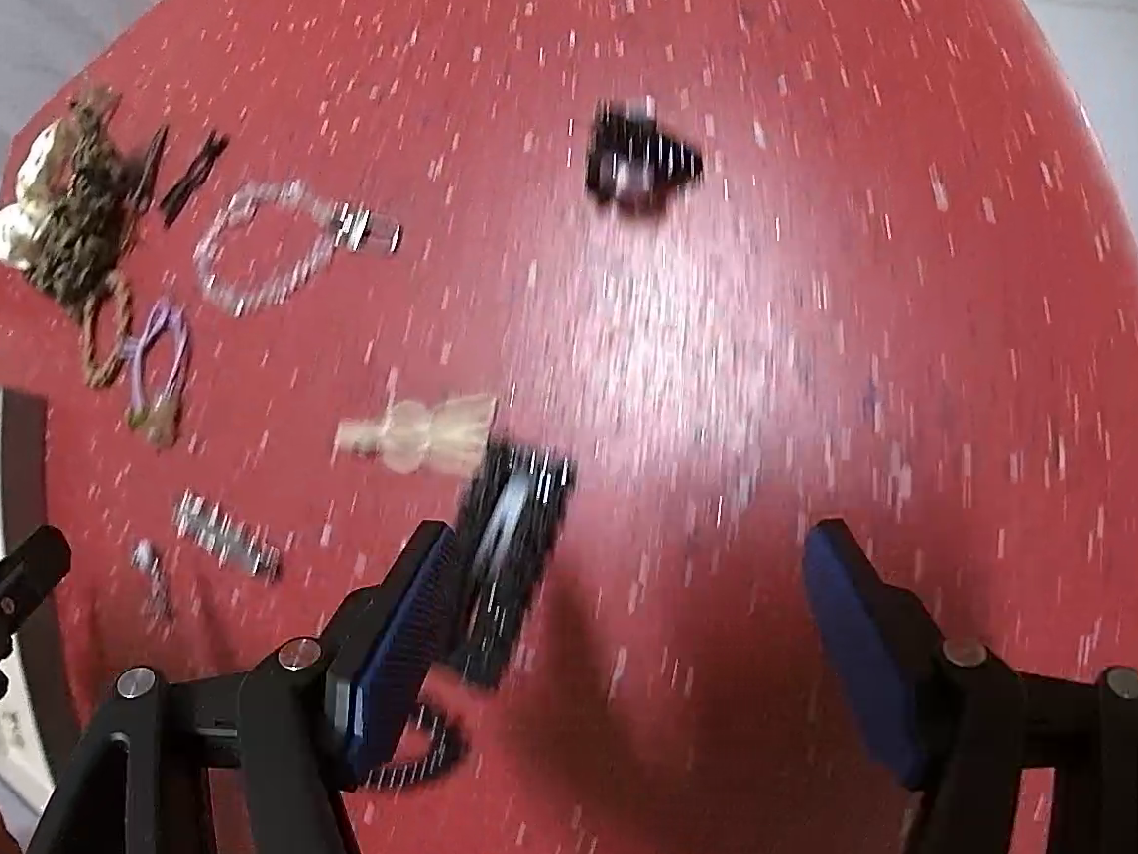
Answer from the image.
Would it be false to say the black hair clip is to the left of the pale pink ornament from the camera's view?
yes
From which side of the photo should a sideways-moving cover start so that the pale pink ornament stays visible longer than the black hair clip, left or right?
right
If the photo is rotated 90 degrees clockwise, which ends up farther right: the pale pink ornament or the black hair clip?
the black hair clip
